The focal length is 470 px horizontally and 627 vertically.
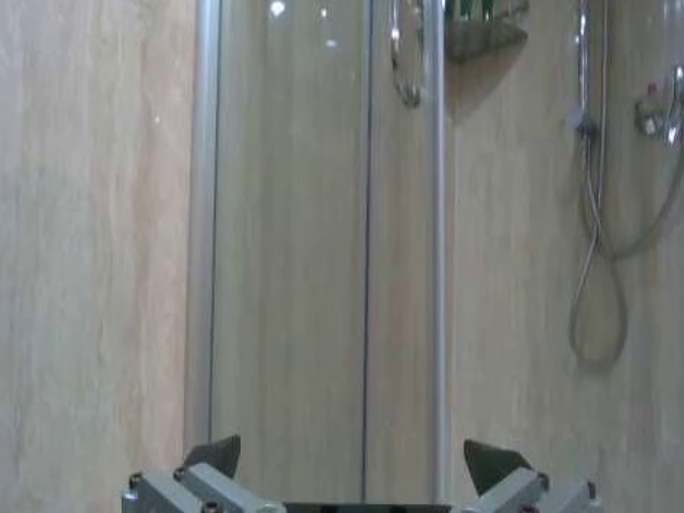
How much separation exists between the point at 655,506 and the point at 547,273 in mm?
474

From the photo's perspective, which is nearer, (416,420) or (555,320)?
(416,420)

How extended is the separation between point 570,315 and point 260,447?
2.886ft

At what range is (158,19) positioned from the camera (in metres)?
0.825

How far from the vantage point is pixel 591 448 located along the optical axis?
3.786ft

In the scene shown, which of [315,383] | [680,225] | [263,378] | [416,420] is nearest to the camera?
[416,420]

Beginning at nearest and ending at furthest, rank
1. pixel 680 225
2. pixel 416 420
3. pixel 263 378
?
pixel 416 420 < pixel 263 378 < pixel 680 225

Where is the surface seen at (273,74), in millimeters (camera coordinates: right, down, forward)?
(-110, -214, 756)

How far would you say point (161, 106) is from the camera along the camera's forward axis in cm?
82.1

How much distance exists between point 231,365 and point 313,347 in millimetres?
212

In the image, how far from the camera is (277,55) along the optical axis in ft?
2.473

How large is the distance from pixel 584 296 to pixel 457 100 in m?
0.552

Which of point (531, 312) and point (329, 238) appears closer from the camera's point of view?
point (329, 238)

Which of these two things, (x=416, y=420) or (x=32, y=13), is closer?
(x=416, y=420)

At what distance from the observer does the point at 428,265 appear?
0.559 meters

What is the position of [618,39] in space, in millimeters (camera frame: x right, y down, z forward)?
(683, -401, 1211)

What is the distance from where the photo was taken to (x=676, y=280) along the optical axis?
1.078m

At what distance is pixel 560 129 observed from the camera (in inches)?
50.53

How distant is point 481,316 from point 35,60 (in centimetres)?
115.4

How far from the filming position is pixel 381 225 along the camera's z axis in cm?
58.4

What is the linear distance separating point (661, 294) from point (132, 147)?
1.141 m

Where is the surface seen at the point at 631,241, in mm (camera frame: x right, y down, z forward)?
(688, -26, 1145)

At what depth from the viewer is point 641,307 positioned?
43.96 inches
